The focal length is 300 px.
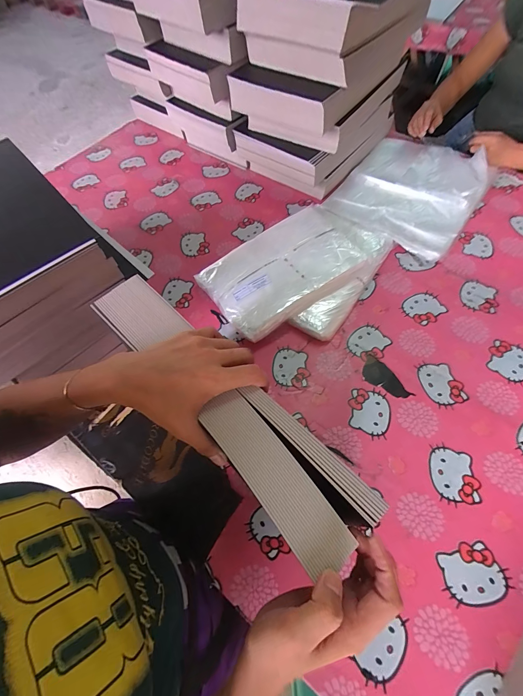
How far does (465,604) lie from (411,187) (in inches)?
35.97

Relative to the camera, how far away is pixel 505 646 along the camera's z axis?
38.8 cm

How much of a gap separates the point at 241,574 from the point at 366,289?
589mm

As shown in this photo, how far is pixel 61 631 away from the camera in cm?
19.3

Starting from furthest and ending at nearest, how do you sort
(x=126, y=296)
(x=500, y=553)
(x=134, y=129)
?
(x=134, y=129) > (x=500, y=553) > (x=126, y=296)

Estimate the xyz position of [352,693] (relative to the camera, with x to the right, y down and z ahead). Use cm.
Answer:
(11.5, 43.7, 37.2)

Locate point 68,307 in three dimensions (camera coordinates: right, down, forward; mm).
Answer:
(-295, -62, 458)

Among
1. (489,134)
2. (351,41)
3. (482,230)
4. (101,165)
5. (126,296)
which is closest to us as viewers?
(126,296)

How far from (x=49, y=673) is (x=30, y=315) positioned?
1.325ft

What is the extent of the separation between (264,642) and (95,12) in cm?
144.6

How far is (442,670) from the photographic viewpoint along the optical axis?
378mm

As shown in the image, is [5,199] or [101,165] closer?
[5,199]

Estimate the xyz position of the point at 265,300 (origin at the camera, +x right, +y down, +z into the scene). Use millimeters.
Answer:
(7, -95, 605)

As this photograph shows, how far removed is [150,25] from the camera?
80.3 cm

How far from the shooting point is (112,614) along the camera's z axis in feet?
0.741

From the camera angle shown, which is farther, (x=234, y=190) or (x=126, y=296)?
(x=234, y=190)

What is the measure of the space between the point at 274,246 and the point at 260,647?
24.85 inches

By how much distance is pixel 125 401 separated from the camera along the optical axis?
0.274 meters

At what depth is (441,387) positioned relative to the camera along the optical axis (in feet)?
1.837

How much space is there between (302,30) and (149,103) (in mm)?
604

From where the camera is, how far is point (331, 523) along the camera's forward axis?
24.6 centimetres

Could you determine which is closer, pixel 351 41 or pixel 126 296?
pixel 126 296

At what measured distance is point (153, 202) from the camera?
34.57 inches
